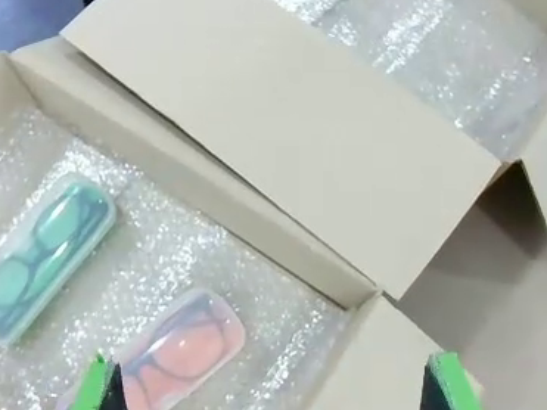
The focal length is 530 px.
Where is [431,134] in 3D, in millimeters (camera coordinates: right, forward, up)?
(118, 385, 52)

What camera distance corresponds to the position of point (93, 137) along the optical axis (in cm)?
47.2

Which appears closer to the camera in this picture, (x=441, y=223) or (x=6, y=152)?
(x=441, y=223)

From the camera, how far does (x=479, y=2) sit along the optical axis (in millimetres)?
532

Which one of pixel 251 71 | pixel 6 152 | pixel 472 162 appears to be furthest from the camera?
pixel 6 152

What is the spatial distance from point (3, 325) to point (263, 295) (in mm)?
230

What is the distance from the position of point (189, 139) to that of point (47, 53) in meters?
0.160

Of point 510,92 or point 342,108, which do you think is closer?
point 342,108

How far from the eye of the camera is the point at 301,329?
0.425 m

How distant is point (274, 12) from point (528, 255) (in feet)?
1.006

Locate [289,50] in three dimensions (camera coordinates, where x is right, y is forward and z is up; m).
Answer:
(0.013, 0.412, 0.122)

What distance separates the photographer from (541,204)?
37.4cm

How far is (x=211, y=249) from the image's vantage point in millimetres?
446

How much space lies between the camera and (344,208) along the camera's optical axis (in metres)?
0.401

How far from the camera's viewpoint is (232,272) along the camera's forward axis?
0.440 m

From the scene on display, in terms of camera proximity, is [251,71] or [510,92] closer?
[251,71]

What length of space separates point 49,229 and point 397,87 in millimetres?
318

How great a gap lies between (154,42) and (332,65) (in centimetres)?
15.9

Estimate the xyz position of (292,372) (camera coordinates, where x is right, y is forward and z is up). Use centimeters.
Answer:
(1.6, 41.3, -13.3)

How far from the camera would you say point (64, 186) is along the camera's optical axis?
46.2 centimetres

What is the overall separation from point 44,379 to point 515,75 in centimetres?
53.0

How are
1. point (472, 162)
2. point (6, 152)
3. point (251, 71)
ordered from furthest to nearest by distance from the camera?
point (6, 152) → point (251, 71) → point (472, 162)

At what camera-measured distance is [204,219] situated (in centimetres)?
45.4
